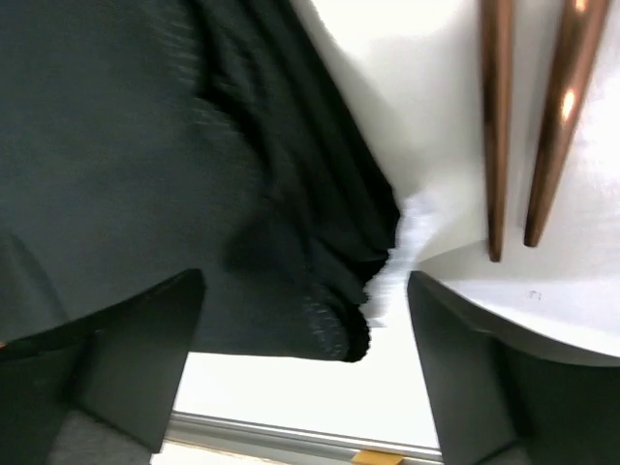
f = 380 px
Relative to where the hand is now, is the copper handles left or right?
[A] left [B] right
[B] right
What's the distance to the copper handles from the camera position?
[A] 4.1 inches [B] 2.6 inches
[A] 4.1 inches
